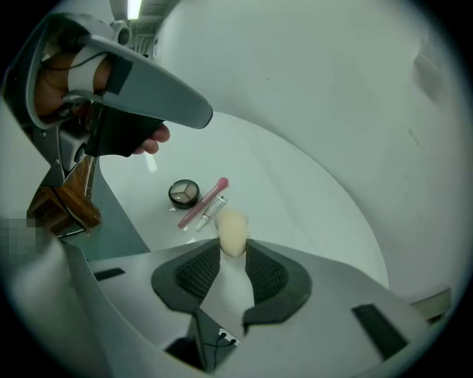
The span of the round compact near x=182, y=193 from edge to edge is 5.0 cm.
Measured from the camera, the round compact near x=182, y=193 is 17.0 cm away.
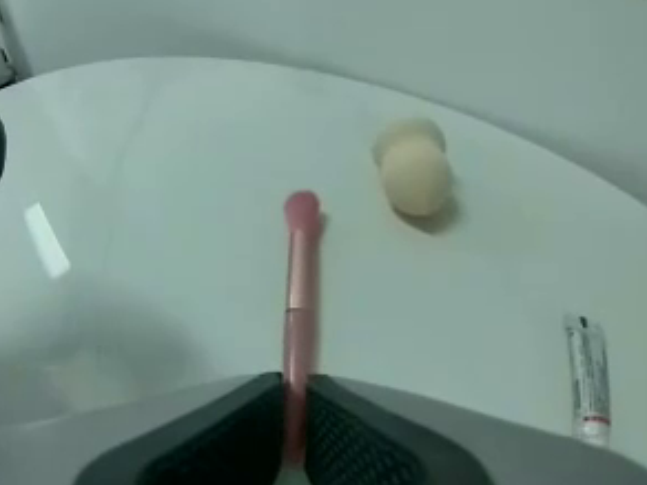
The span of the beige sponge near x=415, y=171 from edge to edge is 3.4 cm.
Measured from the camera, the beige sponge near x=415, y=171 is 15.8 cm away.
